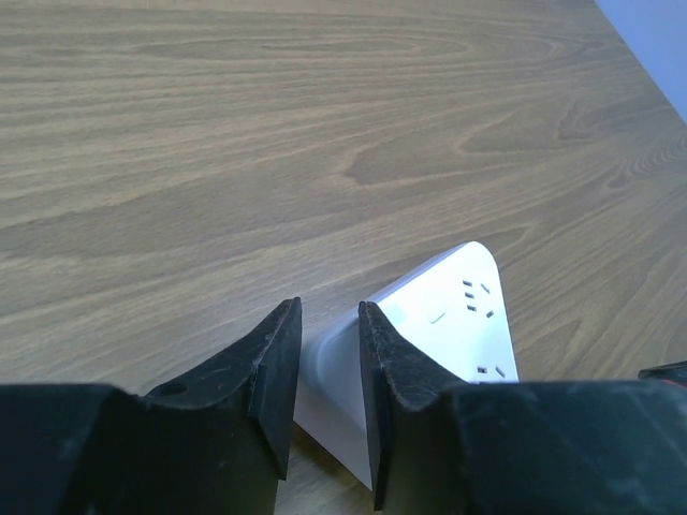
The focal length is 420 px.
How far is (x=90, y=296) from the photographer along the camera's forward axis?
16.1cm

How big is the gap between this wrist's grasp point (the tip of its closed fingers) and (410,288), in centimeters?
4.5

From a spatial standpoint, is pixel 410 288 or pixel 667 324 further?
pixel 667 324

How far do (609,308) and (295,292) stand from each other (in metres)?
0.242

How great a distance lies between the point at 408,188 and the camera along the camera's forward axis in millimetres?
262

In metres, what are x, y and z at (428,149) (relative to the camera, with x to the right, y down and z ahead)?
(0.056, -0.078, 0.287)

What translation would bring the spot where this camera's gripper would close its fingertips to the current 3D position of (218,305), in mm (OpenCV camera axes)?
(-49, 2, 32)

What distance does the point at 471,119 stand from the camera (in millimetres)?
325

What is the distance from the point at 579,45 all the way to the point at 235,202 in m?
0.492

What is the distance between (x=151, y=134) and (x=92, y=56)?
0.164 ft

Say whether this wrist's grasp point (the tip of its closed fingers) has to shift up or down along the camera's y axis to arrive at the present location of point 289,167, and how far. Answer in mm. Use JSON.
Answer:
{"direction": "up", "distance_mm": 68}

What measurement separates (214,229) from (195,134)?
53 mm

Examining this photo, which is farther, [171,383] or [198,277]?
[198,277]

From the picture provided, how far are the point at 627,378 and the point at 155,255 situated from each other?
0.306m

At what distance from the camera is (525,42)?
0.427 meters

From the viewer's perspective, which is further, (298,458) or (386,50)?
(386,50)

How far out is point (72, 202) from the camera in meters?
0.171

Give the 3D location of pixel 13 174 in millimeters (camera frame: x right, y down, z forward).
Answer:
(-133, -36, 166)

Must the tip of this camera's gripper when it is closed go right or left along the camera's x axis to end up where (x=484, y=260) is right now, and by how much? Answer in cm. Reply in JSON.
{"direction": "right", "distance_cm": 7.7}

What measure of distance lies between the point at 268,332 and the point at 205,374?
0.097 feet

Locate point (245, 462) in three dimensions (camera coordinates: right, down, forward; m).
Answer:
(-0.017, 0.033, 0.069)

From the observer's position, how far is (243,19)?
0.259 meters

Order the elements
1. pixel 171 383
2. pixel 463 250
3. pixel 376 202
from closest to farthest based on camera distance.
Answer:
pixel 171 383
pixel 463 250
pixel 376 202

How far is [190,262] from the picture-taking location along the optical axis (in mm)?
183

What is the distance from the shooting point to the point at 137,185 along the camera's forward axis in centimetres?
18.7

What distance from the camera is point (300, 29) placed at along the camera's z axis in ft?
0.914

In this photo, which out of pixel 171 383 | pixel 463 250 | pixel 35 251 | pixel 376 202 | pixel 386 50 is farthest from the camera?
pixel 386 50
